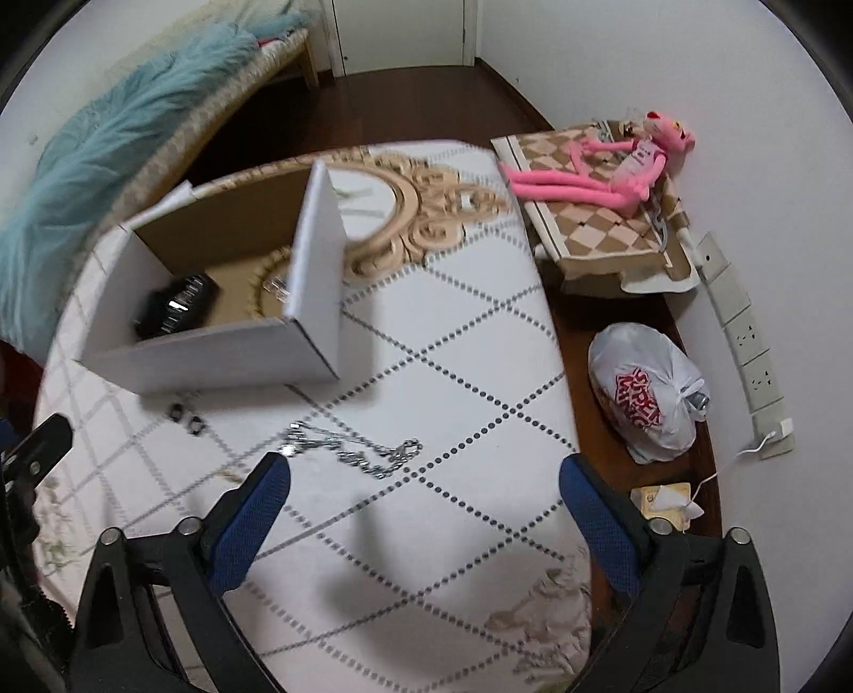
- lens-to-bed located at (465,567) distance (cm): 14.4
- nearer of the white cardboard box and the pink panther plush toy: white cardboard box
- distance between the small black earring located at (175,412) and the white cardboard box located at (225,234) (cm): 13.8
